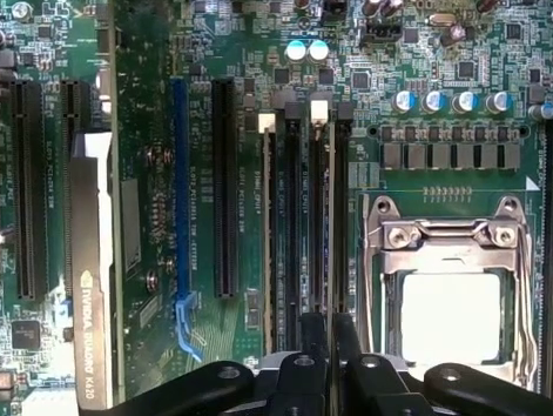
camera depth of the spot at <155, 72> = 159 millimeters
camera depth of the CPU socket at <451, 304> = 196 millimeters
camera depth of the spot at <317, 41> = 184 millimeters
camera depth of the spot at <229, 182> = 195 millimeters
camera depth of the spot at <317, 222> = 195 millimeters
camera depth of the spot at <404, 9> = 191 millimeters
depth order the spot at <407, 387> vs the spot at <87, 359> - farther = The spot at <87, 359>
